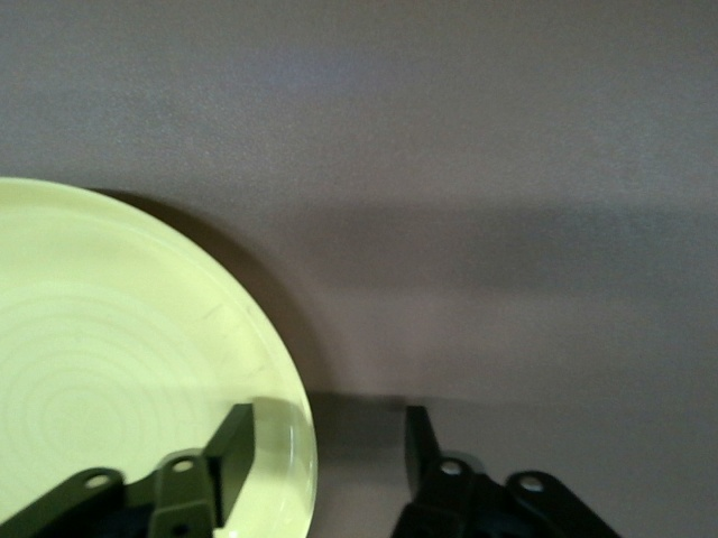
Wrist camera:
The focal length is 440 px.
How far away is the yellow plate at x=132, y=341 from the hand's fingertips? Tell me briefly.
approx 80 mm
